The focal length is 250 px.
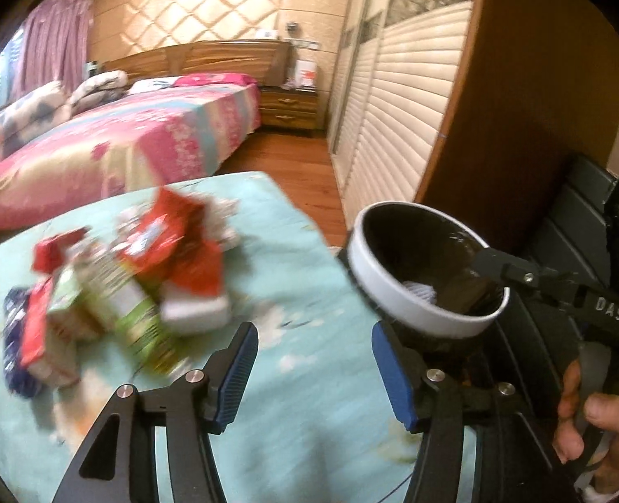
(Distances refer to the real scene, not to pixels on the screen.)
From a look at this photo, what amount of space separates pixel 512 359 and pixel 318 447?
1.993 ft

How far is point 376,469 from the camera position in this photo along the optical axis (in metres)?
0.116

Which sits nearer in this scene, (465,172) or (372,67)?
(465,172)

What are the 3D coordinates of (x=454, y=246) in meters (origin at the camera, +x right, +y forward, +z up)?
(0.193, 0.307, 0.009)

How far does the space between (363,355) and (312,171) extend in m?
1.499

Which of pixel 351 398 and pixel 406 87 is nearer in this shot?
pixel 351 398

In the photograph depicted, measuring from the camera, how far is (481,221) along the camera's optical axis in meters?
0.463

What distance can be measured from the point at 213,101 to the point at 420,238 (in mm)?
1124

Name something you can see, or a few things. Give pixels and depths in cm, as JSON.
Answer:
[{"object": "light blue flowered cloth", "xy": [295, 392], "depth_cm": 15.4}]

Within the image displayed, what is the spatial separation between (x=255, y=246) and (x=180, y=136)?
725 mm

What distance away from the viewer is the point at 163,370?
0.452ft

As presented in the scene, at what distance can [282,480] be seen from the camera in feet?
0.351

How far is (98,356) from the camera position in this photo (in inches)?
5.49

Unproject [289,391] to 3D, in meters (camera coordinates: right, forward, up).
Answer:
(-0.013, 0.154, -0.092)

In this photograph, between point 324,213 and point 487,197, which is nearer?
point 487,197

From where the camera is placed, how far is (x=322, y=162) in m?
1.698

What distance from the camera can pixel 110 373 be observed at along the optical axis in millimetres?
134

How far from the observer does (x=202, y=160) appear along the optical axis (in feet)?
2.967
